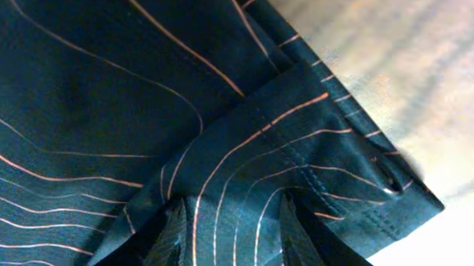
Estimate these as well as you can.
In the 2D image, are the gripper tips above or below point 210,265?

In the 2D image, the gripper tips are above point 210,265.

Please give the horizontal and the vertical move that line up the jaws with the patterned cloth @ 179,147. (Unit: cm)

Just 1.8 centimetres left and 2.3 centimetres up.

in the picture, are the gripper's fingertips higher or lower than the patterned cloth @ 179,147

The gripper's fingertips are lower in the picture.

